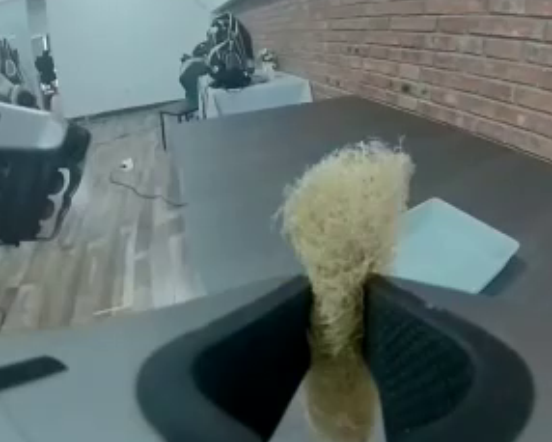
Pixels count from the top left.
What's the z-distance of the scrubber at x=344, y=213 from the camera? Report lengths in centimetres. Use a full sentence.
Along the camera's viewing axis, the scrubber at x=344, y=213 is 10.2 centimetres out.
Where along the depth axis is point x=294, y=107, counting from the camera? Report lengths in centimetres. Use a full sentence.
Point x=294, y=107 is at a depth of 108.9 centimetres.
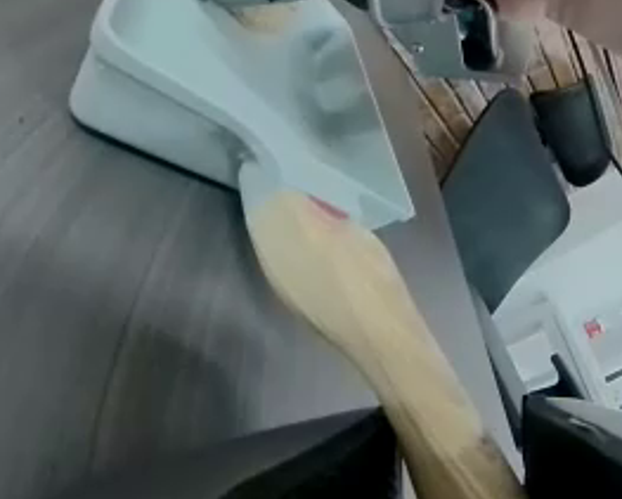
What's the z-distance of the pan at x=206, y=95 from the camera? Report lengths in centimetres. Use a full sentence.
Along the camera's viewing axis, the pan at x=206, y=95 is 9.8 centimetres out.
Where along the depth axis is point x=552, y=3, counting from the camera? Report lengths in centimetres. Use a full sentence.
Point x=552, y=3 is at a depth of 11.4 centimetres.
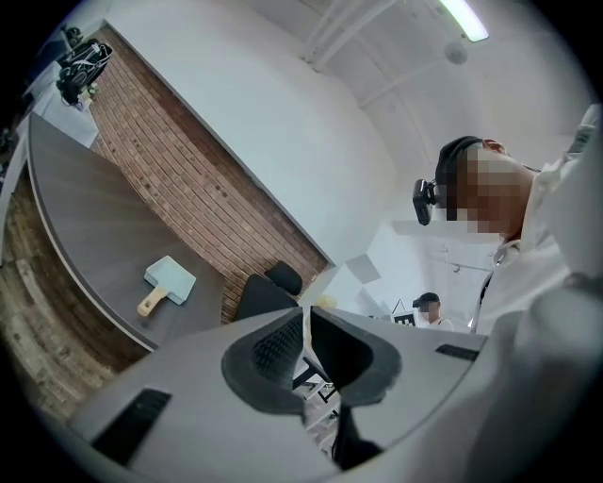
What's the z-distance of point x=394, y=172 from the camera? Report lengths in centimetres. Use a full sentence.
Along the camera's viewing axis, point x=394, y=172 is 159.2 centimetres out.
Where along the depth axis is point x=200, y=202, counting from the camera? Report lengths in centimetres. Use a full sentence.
Point x=200, y=202 is at a depth of 83.3 centimetres.
